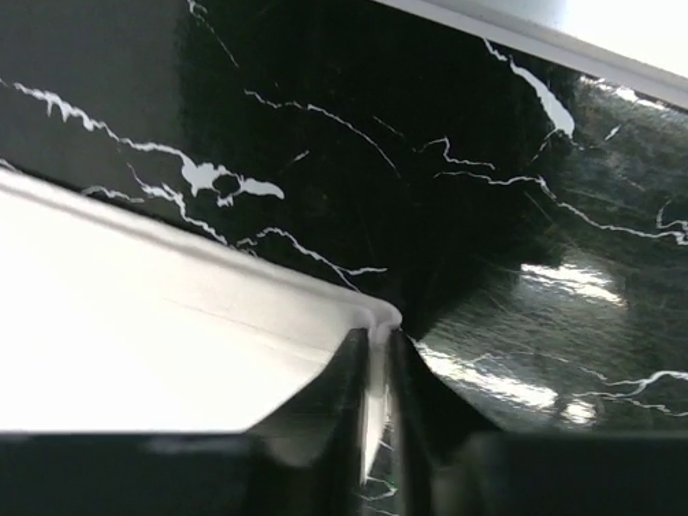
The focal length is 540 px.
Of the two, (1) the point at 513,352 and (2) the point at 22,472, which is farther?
(1) the point at 513,352

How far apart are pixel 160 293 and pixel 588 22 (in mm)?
128

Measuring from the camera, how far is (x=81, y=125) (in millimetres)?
138

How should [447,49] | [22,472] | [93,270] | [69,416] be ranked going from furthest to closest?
[69,416], [93,270], [447,49], [22,472]

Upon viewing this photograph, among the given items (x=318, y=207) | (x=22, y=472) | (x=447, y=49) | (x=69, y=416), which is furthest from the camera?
(x=69, y=416)

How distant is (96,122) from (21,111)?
21 millimetres

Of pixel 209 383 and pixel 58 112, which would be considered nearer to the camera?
pixel 58 112

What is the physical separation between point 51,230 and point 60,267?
0.01m

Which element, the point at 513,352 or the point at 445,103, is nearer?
the point at 445,103

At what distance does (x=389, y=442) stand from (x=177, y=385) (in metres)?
0.07

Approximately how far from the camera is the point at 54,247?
0.16m

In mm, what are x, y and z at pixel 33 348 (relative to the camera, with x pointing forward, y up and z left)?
(184, -30, 103)

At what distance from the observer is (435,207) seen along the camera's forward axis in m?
0.12

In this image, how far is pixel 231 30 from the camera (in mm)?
116

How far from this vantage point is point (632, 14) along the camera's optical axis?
0.10 meters

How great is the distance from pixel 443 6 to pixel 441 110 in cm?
2.0

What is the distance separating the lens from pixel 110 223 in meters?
0.15

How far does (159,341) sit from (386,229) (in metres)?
0.08

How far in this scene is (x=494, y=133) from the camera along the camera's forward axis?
113 millimetres

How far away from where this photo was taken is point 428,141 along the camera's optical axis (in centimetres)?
11.8

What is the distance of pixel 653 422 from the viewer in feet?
0.47

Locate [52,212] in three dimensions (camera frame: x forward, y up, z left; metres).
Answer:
(0.152, 0.012, 0.079)

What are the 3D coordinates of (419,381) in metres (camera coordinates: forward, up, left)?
(0.106, -0.025, -0.015)
